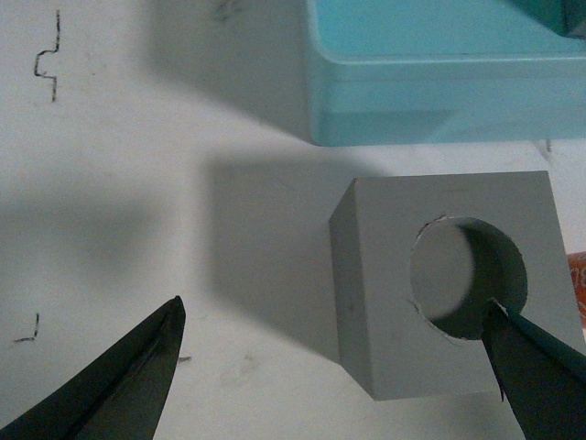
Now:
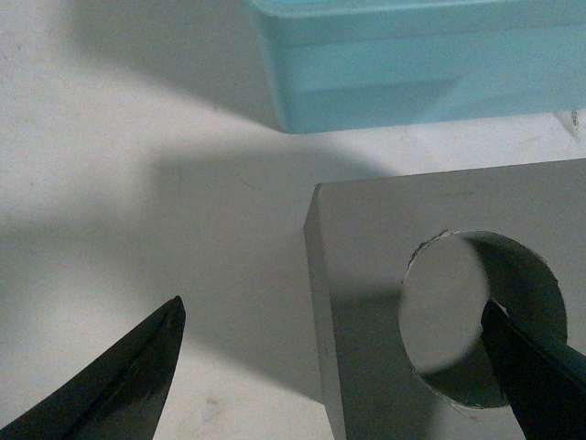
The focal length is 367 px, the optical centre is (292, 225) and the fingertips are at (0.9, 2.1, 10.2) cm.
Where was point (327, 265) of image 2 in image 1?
[359, 236]
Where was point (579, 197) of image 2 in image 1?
[539, 197]
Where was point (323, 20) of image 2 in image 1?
[367, 67]
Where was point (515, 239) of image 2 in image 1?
[492, 224]
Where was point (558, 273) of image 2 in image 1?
[523, 250]
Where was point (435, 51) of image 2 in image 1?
[445, 90]
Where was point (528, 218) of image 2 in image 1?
[504, 210]
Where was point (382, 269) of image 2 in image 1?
[398, 240]
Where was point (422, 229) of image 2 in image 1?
[427, 213]
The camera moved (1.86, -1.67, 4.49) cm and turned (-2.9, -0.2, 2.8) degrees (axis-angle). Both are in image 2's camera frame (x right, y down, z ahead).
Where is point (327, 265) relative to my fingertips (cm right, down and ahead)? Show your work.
Same point in image 1: (359, 236)
Lens distortion: small
Without the rotation = (359, 236) rotated by (2.9, 0.2, -2.8) degrees = (360, 214)
Disparity in y = 214 - 265 = -51 px
Pixels from centre = 214 - 225 = -11 px
Depth = (focal length * move down - pixels from centre * move ahead) / disparity = (367 * (-1.67) - (-11) * 4.49) / (-51) = (-612.89 - (-49.39)) / (-51) = -563.5 / (-51) = 11.0 cm
Right of the camera = (x - centre x) * depth / focal length = (327 - 292) * 11.0 / 367 = 1.0 cm
Down from the camera = (y - centre y) * depth / focal length = (265 - 225) * 11.0 / 367 = 1.2 cm
Offset = (right, down, depth) - fingertips = (1.0, 1.2, 11.0) - (0.9, 2.1, 10.2) = (0.1, -0.9, 0.8) cm
If I closed now, would that point be between the fingertips? maybe
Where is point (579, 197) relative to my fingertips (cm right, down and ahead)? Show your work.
Same point in image 1: (539, 197)
Lens distortion: small
Without the rotation = (539, 197) rotated by (2.9, 0.2, -2.8) degrees = (540, 166)
Disparity in x = 540 - 579 = -39 px
Pixels from centre = 540 - 292 = 248 px
Depth = (focal length * move right - pixels from centre * move ahead) / disparity = (367 * 1.86 - 248 * 4.49) / (-39) = (682.62 - 1113.52) / (-39) = -430.9 / (-39) = 11.0 cm
Right of the camera = (x - centre x) * depth / focal length = (579 - 292) * 11.0 / 367 = 8.6 cm
Down from the camera = (y - centre y) * depth / focal length = (197 - 225) * 11.0 / 367 = -0.8 cm
Offset = (right, down, depth) - fingertips = (8.6, -0.8, 11.0) - (0.9, 2.1, 10.2) = (7.7, -2.9, 0.8) cm
If I closed now, would that point be between the fingertips? no
